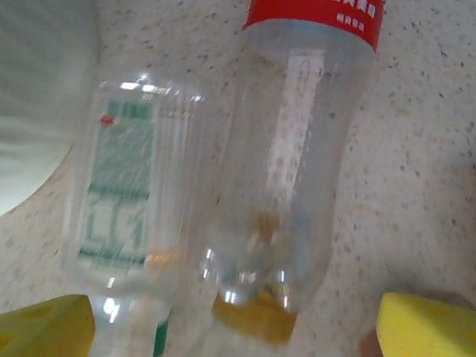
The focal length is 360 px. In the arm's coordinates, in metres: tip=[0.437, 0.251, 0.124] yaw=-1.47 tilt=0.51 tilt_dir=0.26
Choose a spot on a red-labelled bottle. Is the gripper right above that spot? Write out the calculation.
Red-labelled bottle: pixel (301, 138)
Spot straight below the gripper: (246, 266)
Error right in the picture ≈ 0.025 m
Error up in the picture ≈ 0.055 m
Picture right, in the arm's axes = (cos(yaw), sin(yaw)) = (cos(-1.47), sin(-1.47)) = (0.101, -0.995)
Picture up, in the arm's axes = (-sin(yaw), cos(yaw)) = (0.995, 0.101)
Move = error right × picture right + error up × picture up = 0.025 × (0.101, -0.995) + 0.055 × (0.995, 0.101) = (0.057, -0.019) m
Target = tip + move = (0.437, 0.251) + (0.057, -0.019) = (0.494, 0.232) m
Length of the move = √(0.057² + (-0.019)²) = 0.060 m
Lined up (within 0.02 m)? 0.060 ≥ 0.02, so no
